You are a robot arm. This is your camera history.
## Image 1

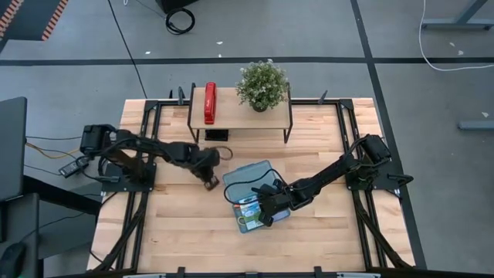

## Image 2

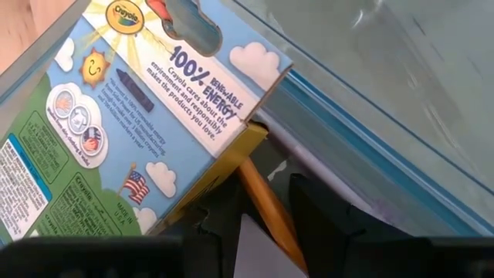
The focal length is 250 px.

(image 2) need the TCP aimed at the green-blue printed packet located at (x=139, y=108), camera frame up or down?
Up, in the image.

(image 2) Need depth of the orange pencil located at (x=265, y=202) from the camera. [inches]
Roughly 3.6 inches from the viewpoint.

